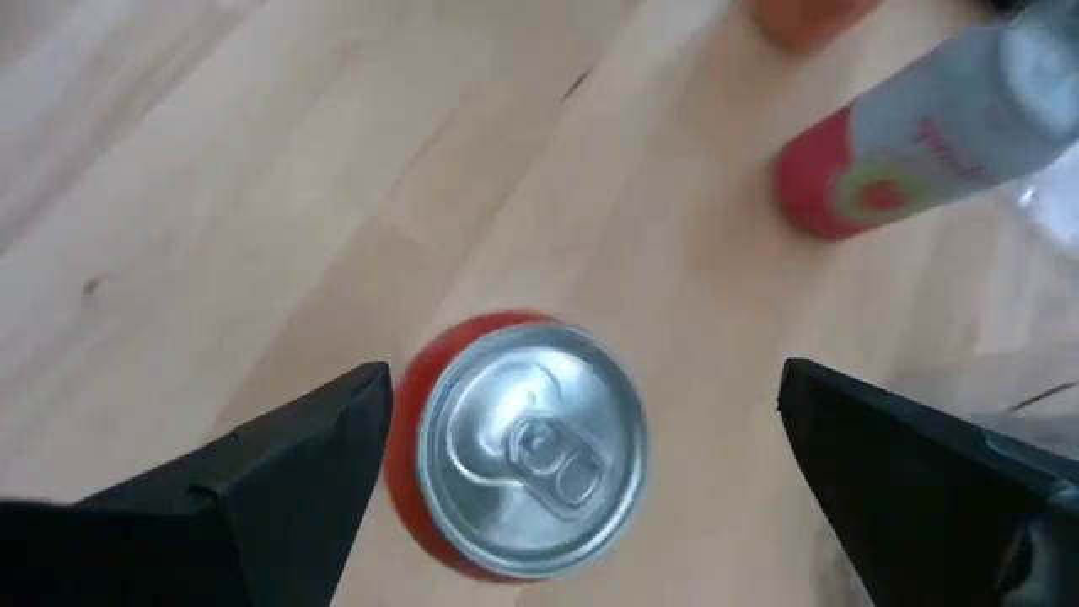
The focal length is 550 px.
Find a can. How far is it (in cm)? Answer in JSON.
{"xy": [965, 123], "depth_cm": 21.6}
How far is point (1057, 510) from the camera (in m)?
0.06
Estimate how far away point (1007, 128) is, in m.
0.21
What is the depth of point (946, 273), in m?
0.34
